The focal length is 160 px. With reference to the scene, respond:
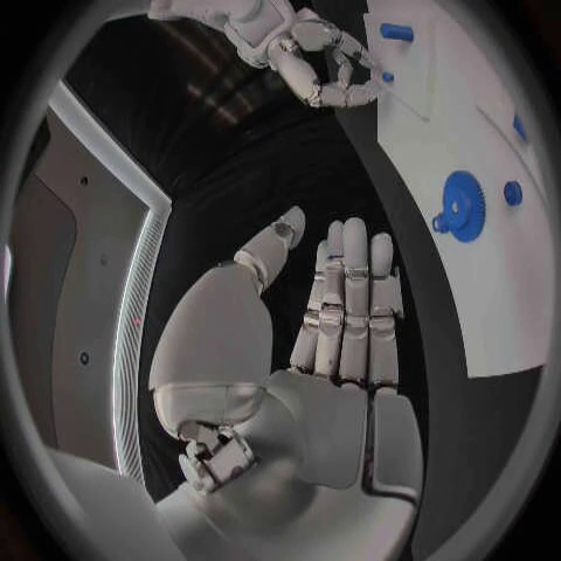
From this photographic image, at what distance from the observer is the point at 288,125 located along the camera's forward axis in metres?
0.987

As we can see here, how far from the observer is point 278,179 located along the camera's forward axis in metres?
0.923

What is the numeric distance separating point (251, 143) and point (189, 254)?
87.0cm

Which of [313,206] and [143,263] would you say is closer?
[313,206]

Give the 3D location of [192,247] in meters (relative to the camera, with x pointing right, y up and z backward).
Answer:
(-0.713, 0.215, -1.119)

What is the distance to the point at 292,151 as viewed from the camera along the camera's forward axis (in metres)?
0.939

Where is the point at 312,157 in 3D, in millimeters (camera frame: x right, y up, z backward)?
(178, 615, -867)

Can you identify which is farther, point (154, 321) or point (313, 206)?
point (154, 321)

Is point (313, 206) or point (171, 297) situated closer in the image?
point (313, 206)

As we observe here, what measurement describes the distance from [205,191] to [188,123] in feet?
1.630

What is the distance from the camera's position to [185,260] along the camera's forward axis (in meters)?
1.120

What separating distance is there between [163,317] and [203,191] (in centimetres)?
94.4

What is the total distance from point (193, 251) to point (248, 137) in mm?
854

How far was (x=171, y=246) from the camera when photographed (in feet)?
4.174

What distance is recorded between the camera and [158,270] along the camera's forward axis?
128.0cm

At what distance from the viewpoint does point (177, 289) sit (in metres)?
1.083

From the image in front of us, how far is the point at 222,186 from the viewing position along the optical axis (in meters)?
1.144
